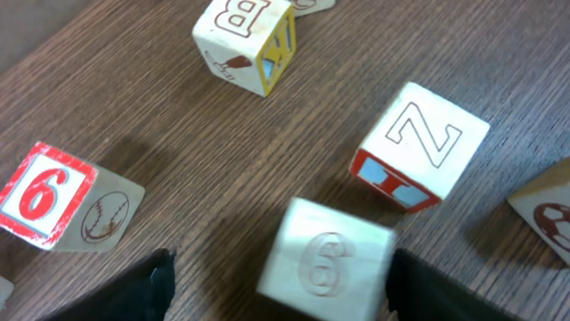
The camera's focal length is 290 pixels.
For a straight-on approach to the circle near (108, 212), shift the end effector 7 centimeters to the left and 1 centimeter up.
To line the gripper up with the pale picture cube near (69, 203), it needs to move 7 centimeters to the left.
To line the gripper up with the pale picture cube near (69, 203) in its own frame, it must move 2 centimeters up.
